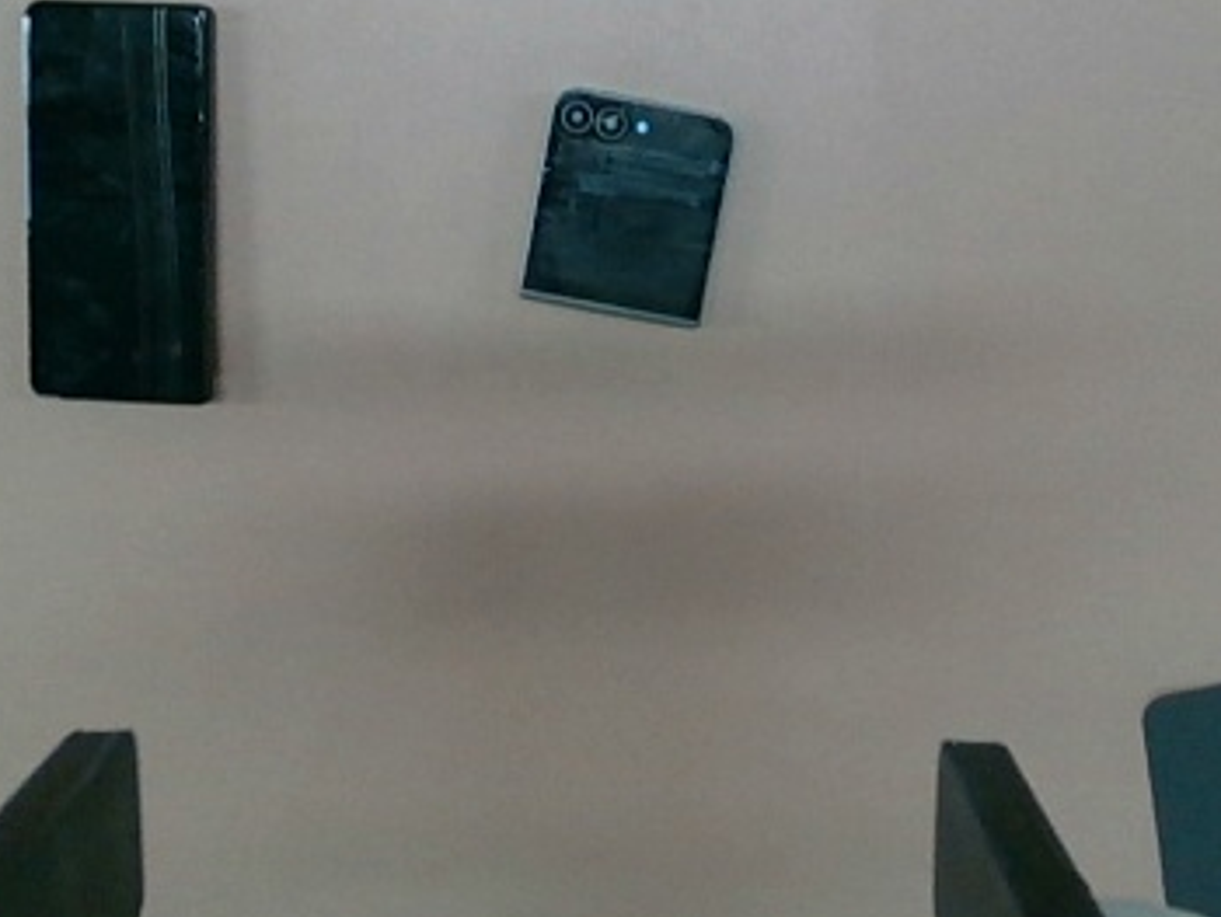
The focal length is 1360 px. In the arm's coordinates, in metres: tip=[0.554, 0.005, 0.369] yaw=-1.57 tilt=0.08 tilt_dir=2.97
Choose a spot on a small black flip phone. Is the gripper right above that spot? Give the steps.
Small black flip phone: pixel (633, 210)
Where the gripper would land: (615, 257)
Gap right in the picture: about 0.007 m
Gap up in the picture: about 0.018 m
Picture right, in the arm's axes = (cos(yaw), sin(yaw)) = (cos(-1.57), sin(-1.57)) = (0.001, -1.000)
Picture up, in the arm's axes = (-sin(yaw), cos(yaw)) = (1.000, 0.001)
Move = gap right * picture right + gap up * picture up = 0.007 * (0.001, -1.000) + 0.018 * (1.000, 0.001) = (0.018, -0.007) m
New position = tip + move = (0.554, 0.005) + (0.018, -0.007) = (0.572, -0.002) m
Length of the move = sqrt(0.018^2 + (-0.007)^2) = 0.019 m
Lined up (within 0.02 m)? 0.019 < 0.02, so yes
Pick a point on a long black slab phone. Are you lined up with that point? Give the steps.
Long black slab phone: pixel (123, 203)
Where the gripper would land: (615, 257)
Gap right in the picture: about -0.190 m
Gap up in the picture: about 0.026 m
Picture right, in the arm's axes = (cos(yaw), sin(yaw)) = (cos(-1.57), sin(-1.57)) = (0.001, -1.000)
Picture up, in the arm's axes = (-sin(yaw), cos(yaw)) = (1.000, 0.001)
Move = gap right * picture right + gap up * picture up = -0.190 * (0.001, -1.000) + 0.026 * (1.000, 0.001) = (0.026, 0.190) m
New position = tip + move = (0.554, 0.005) + (0.026, 0.190) = (0.580, 0.195) m
Length of the move = sqrt(0.026^2 + 0.190^2) = 0.192 m
Lined up (within 0.02 m)? 0.192 >= 0.02, so no
